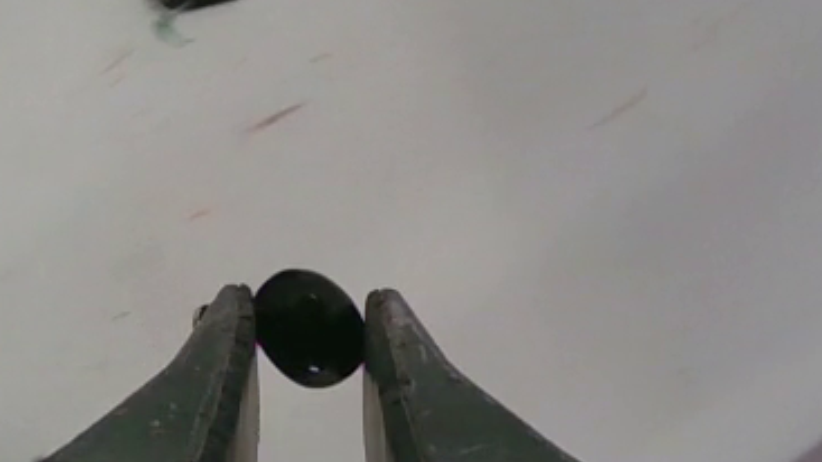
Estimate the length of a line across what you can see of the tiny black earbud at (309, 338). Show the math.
Physical size ≈ 1.7 cm
Edge pixels: (309, 270), (309, 386)
Apparent size = 386 - 270 = 116 px
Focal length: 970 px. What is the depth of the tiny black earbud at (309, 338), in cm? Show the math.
Depth = focal length * physical size / apparent size = 970 * 1.7 / 116 = 14.2 cm
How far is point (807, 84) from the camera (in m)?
0.41
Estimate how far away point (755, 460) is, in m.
0.49
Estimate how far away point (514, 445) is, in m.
0.08
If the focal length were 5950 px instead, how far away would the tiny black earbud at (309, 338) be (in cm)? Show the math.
Depth = focal length * physical size / apparent size = 5950 * 1.7 / 116 = 87.2 cm
